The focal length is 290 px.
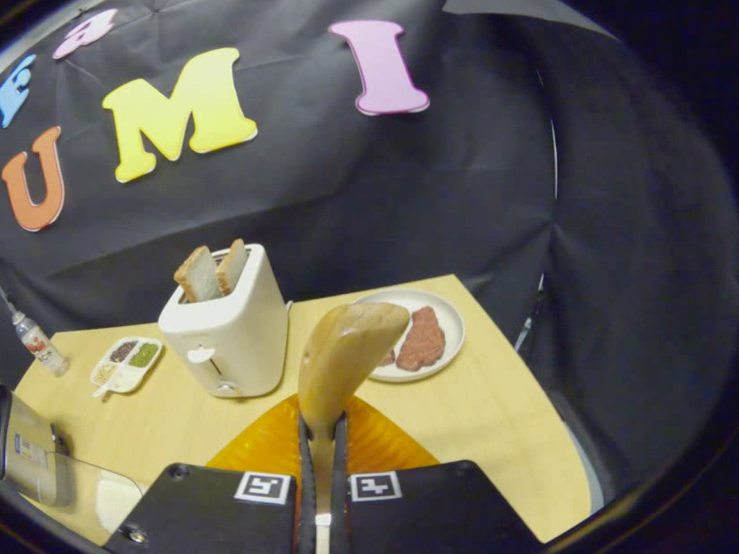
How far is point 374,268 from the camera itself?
69.7 centimetres

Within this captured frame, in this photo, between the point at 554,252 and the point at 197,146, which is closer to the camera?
the point at 197,146

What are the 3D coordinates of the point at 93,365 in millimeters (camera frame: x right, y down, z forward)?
(-572, 219, 362)

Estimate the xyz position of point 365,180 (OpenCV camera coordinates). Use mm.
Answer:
(-1, -234, 589)

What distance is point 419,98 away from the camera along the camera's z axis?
51.4 centimetres

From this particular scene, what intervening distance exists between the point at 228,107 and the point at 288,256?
1.353 feet

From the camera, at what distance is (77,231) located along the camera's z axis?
42.1 centimetres

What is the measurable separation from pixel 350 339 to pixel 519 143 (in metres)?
0.76

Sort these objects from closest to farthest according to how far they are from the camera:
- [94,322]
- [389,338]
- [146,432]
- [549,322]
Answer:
[389,338]
[146,432]
[94,322]
[549,322]

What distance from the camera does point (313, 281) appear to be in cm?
67.2

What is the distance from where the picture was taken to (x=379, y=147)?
557mm

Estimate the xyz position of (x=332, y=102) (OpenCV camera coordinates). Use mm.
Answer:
(-56, -411, 487)

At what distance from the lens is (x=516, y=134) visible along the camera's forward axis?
1.884 feet

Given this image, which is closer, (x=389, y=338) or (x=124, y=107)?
(x=389, y=338)

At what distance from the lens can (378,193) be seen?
609 mm

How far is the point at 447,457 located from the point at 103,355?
680 mm

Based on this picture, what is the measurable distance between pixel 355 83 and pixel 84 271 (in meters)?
0.85

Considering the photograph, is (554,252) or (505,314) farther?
(505,314)

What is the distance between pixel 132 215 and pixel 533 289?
115.4 centimetres

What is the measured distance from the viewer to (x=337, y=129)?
519 millimetres

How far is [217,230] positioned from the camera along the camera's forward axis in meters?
0.55

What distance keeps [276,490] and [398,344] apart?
37.4 cm

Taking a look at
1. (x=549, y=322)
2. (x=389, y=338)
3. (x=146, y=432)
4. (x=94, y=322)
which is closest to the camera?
(x=389, y=338)
